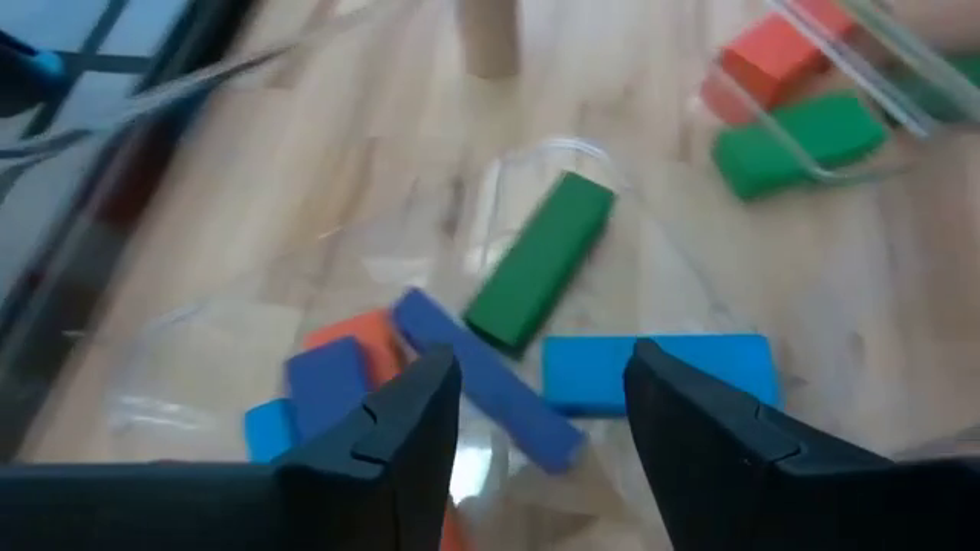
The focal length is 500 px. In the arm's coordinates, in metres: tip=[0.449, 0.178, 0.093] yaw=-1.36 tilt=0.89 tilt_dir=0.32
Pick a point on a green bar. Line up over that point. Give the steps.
Green bar: pixel (515, 300)
Spot straight below the gripper: (551, 428)
Error right in the image ≈ -0.010 m
Error up in the image ≈ 0.045 m
Image right, in the arm's axes = (cos(yaw), sin(yaw)) = (cos(-1.36), sin(-1.36)) = (0.209, -0.978)
Image up, in the arm's axes = (-sin(yaw), cos(yaw)) = (0.978, 0.209)
Move = error right × image right + error up × image up = -0.010 × (0.209, -0.978) + 0.045 × (0.978, 0.209) = (0.042, 0.019) m
Goal = tip + move = (0.449, 0.178) + (0.042, 0.019) = (0.491, 0.197) m
Length of the move = √(0.042² + 0.019²) = 0.046 m
Lined up to begin with (within 0.02 m)? 0.046 ≥ 0.02, so no
